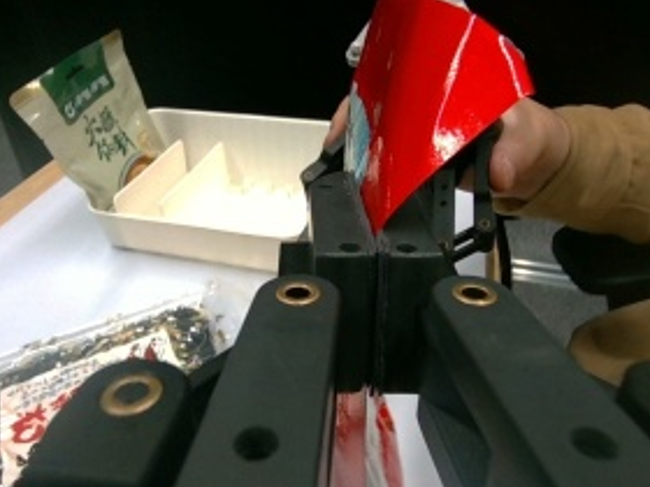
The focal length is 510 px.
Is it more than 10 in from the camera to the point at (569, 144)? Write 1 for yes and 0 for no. 1
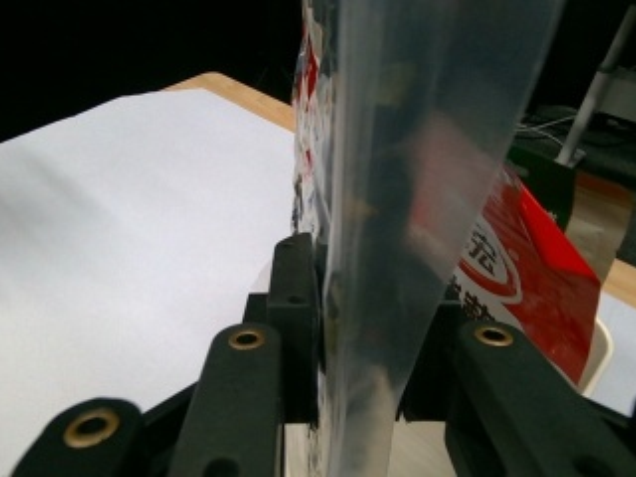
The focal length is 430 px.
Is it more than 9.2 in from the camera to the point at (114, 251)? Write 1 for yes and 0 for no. 1
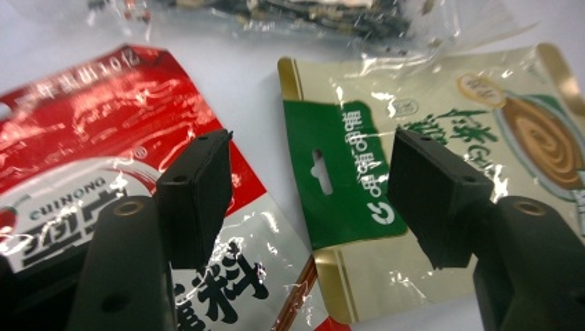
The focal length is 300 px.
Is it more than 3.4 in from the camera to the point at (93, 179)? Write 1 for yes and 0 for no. 1
